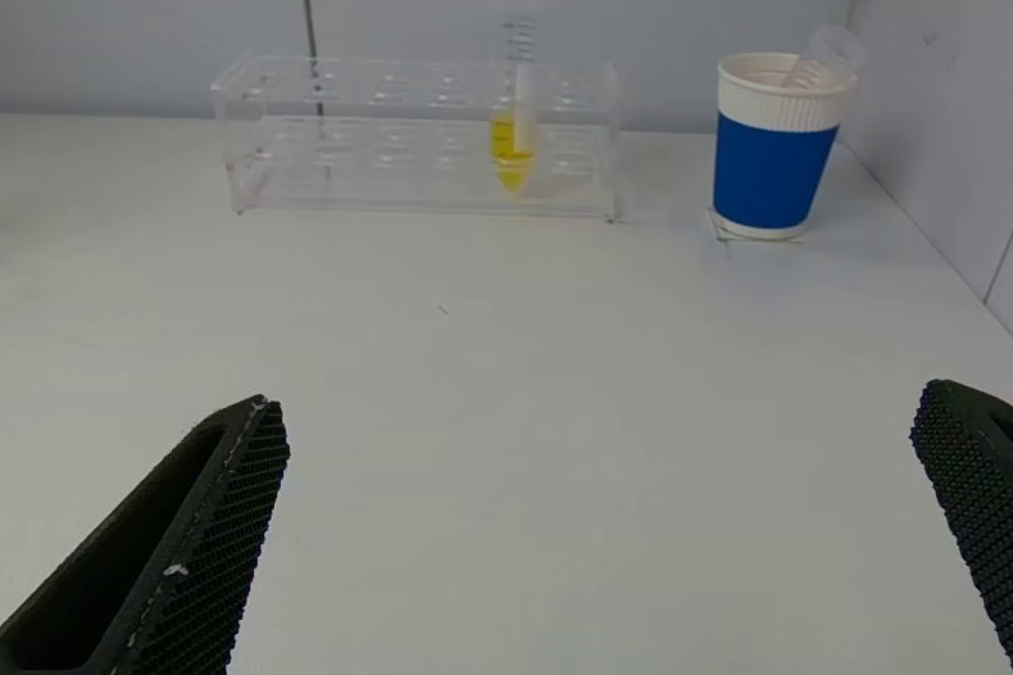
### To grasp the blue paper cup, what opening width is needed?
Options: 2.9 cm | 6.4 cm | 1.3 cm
6.4 cm

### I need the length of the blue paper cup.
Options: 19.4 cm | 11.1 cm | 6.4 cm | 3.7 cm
11.1 cm

